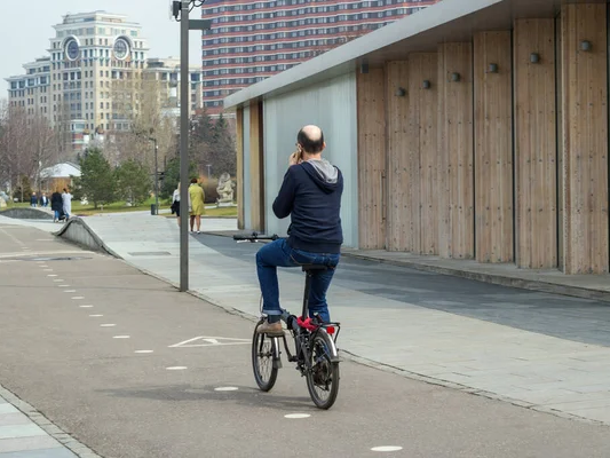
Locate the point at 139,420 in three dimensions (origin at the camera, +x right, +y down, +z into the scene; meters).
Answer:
(-1.03, 1.19, 7.69)

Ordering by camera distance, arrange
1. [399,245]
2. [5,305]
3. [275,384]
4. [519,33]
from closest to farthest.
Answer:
[275,384] → [5,305] → [519,33] → [399,245]

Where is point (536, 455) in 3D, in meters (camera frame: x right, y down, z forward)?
(1.19, 1.16, 6.40)

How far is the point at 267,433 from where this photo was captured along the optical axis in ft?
23.6

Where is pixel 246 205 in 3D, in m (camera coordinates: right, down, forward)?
(-1.88, -0.75, 39.92)

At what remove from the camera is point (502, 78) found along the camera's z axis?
69.0 ft

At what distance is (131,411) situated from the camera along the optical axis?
8038 mm

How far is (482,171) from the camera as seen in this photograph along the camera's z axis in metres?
21.4

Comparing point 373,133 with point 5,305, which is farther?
point 373,133

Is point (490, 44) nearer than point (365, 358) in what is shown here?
No

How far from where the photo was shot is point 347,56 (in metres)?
25.5

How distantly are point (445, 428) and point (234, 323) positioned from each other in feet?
21.6

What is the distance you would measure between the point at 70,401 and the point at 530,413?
10.2ft

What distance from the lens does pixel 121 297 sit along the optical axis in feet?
56.8

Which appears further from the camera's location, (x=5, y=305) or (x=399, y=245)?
(x=399, y=245)

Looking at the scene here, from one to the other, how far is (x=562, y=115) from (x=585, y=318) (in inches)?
209

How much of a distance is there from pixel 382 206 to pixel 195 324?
44.9 ft

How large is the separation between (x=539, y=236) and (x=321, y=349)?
1234cm

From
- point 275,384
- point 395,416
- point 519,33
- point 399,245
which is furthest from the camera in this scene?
point 399,245

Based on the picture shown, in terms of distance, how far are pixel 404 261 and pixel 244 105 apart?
60.3 feet

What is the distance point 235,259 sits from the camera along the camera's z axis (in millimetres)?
24912

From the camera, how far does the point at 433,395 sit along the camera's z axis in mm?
8398

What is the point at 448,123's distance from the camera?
22975 mm
